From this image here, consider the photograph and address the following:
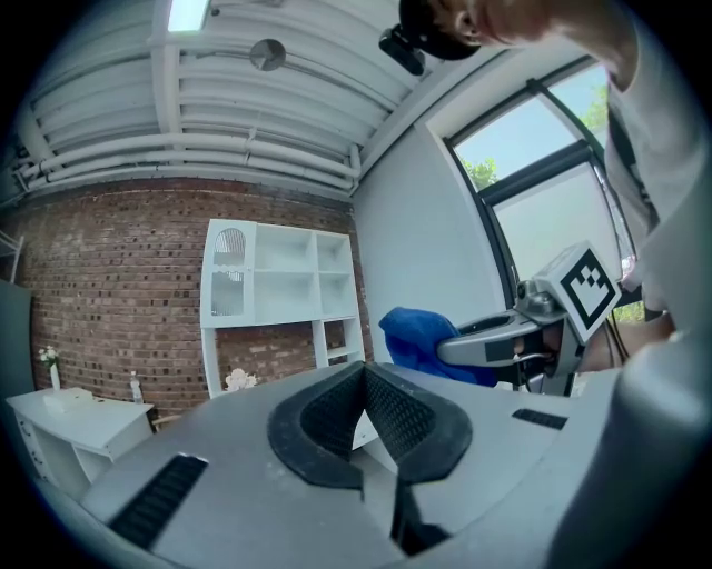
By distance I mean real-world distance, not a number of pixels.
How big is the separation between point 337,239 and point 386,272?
19.86 inches

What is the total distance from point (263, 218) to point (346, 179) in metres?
0.86

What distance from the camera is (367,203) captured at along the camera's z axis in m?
1.66

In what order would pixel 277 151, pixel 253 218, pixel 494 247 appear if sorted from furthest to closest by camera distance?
pixel 253 218, pixel 277 151, pixel 494 247

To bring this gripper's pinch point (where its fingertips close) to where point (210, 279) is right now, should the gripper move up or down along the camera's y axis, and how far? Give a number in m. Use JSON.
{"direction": "up", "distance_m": 0.071}

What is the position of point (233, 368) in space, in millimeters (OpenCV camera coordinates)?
(-876, 597, 927)

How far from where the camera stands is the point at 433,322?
0.16 meters

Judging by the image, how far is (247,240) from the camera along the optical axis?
893mm

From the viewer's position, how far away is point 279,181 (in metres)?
1.36

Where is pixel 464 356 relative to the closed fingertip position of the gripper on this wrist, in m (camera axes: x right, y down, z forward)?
(0.093, 0.017, 0.028)

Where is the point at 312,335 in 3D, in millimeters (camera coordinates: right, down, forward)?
(-384, 427, 1300)

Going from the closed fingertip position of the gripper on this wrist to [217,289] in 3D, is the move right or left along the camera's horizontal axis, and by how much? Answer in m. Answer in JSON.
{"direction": "left", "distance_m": 0.782}

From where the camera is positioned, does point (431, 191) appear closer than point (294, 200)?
Yes

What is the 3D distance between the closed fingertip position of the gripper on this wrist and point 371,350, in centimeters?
157.3

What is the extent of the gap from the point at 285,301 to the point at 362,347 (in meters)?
0.66

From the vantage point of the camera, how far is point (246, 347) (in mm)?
1015

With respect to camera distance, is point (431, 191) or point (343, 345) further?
point (343, 345)

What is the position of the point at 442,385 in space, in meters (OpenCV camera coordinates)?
(0.041, 0.051, 0.071)

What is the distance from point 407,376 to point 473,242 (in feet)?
3.27

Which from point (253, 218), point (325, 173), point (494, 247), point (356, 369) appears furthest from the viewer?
point (325, 173)

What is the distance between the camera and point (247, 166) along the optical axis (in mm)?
1043

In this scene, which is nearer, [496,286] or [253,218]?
[496,286]

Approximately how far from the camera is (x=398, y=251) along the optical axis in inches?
52.57

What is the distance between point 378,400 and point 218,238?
1148 mm

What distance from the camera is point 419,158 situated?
44.47 inches

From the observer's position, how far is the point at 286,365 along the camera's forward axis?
3.725 feet

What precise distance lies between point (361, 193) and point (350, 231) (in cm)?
45.9
